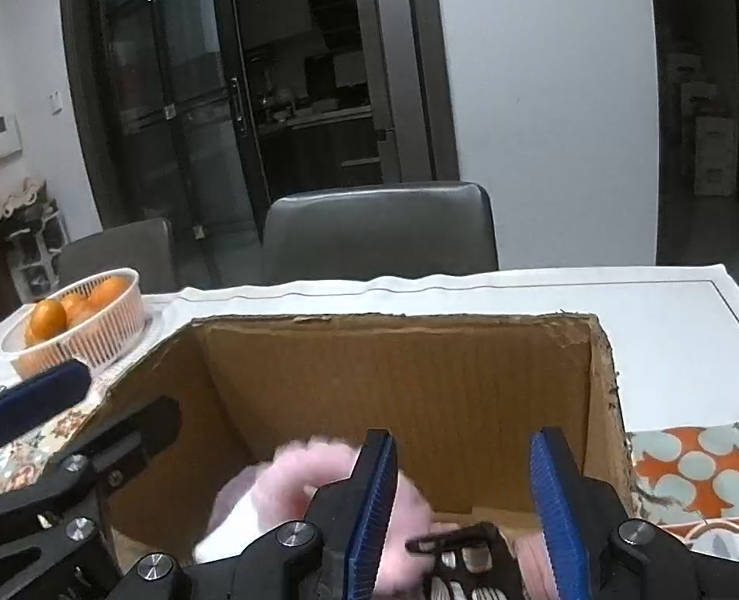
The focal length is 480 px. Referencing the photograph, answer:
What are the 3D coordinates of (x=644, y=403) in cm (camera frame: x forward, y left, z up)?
(33.2, -21.5, -8.3)

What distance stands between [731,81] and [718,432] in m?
3.375

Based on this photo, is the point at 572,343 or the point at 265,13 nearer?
the point at 572,343

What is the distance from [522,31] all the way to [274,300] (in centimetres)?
98.9

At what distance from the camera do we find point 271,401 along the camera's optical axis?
0.283 m

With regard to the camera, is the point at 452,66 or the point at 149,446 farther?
the point at 452,66

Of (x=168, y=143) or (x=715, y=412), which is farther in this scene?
(x=168, y=143)

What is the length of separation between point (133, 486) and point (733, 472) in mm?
371

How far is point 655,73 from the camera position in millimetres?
1028

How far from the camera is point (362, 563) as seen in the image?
77 millimetres

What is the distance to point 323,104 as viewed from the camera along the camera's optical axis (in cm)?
357.7

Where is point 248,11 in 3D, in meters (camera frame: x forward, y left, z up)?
(3.222, 1.044, 2.219)

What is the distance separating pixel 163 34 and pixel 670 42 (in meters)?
3.235

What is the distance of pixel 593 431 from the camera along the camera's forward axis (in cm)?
19.4

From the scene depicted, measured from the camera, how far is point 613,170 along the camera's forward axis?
119.5 centimetres

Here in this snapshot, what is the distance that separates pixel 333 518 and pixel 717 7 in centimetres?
377.1

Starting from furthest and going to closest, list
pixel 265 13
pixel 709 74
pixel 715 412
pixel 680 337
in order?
1. pixel 265 13
2. pixel 709 74
3. pixel 680 337
4. pixel 715 412

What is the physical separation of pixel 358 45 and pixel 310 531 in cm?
375.7

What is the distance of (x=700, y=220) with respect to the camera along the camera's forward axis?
2.411 m

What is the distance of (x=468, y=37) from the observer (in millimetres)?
1157

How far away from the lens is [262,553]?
0.072 meters

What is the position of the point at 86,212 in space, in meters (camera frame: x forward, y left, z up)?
(1.892, 1.293, 0.388)

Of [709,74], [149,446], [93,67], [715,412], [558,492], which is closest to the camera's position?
[558,492]
